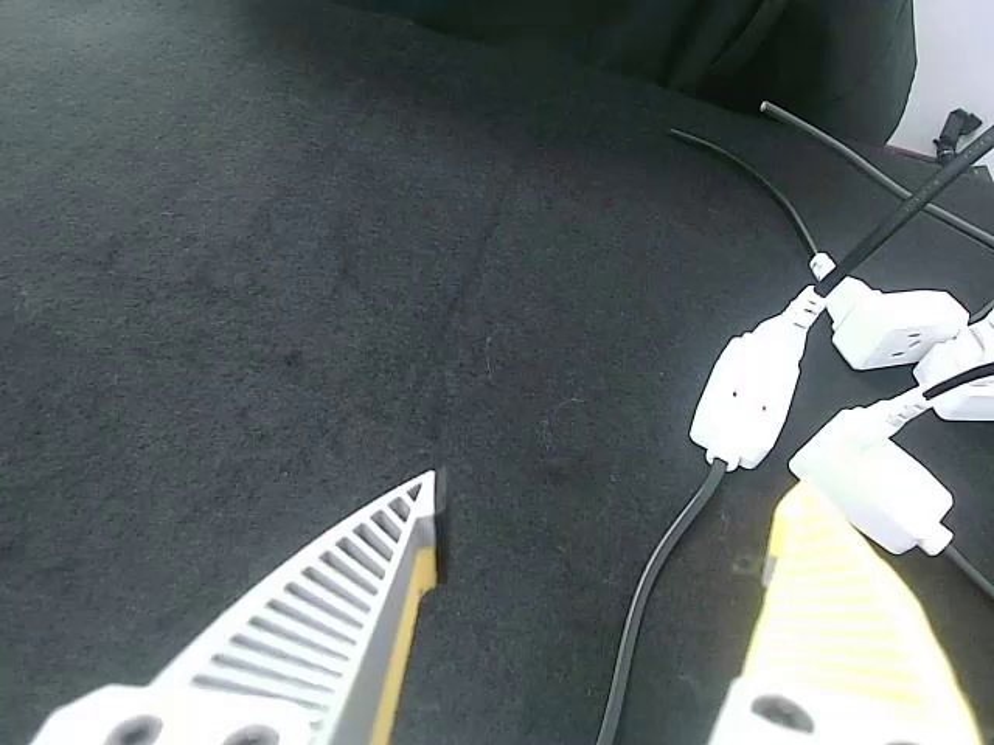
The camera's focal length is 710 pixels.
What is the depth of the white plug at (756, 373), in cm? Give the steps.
Physical size ~ 2.9 cm
Edges: (719, 358), (794, 388)
Size in pixels = sqrt((794 - 719)**2 + (388 - 358)**2) = 81 px
Distance = focal length * physical size / size in pixels = 710 * 2.9 / 81 = 25.4 cm
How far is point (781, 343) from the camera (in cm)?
26.1
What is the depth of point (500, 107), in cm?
36.8
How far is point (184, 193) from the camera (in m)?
0.31
